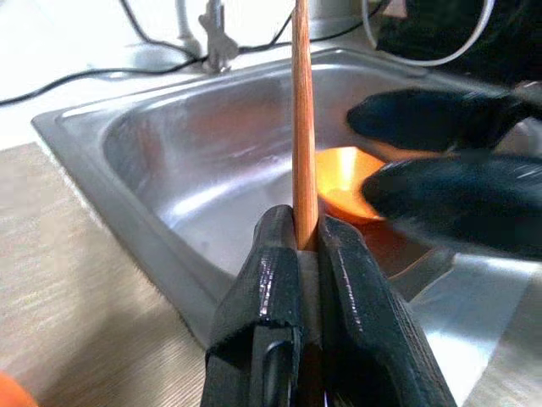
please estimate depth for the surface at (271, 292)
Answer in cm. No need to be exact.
6 cm
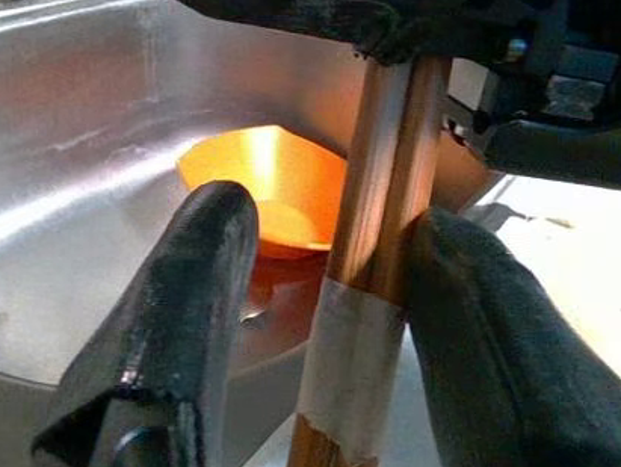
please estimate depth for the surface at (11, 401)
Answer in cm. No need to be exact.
19 cm
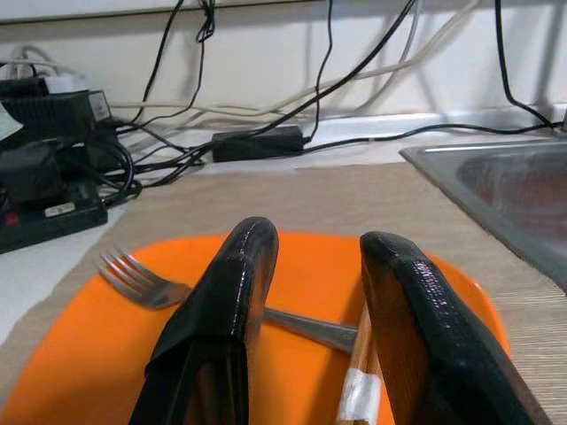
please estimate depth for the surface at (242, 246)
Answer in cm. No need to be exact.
8 cm
